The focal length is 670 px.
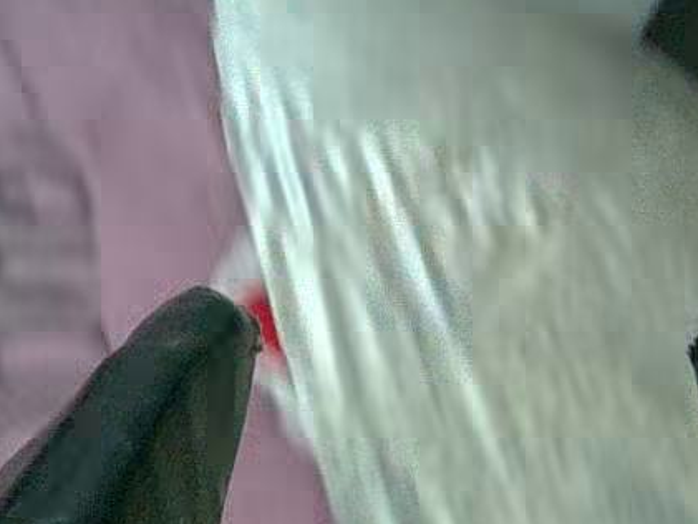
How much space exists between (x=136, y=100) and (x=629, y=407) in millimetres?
348

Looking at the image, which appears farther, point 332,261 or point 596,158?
point 596,158

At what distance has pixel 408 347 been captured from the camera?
377mm

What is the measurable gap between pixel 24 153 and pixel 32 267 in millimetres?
90

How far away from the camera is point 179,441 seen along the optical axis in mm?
74

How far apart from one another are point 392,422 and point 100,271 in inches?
5.79

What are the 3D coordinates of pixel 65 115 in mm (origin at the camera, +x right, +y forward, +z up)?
(-148, 379, 77)

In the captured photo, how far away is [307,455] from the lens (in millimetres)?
290

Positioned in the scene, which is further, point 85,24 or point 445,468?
point 85,24

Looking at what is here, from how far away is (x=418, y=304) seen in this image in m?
0.415

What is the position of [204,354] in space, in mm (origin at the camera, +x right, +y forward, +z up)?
(-17, 83, -11)

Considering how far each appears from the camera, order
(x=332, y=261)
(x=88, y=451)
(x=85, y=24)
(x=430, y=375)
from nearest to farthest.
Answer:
(x=88, y=451), (x=430, y=375), (x=332, y=261), (x=85, y=24)

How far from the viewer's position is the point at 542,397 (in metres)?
0.380

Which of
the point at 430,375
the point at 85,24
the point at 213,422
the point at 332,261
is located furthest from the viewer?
the point at 85,24

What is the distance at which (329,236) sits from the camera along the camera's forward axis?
442 mm

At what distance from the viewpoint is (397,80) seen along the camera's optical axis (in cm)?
73.0

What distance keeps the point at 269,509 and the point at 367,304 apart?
160 millimetres

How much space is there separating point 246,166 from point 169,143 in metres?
0.090

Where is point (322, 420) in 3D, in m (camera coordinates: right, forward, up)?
(-0.012, 0.310, -0.073)

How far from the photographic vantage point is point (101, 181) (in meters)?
0.341

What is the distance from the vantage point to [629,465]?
1.173 ft

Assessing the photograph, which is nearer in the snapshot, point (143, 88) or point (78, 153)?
point (78, 153)

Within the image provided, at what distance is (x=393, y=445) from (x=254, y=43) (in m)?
0.463
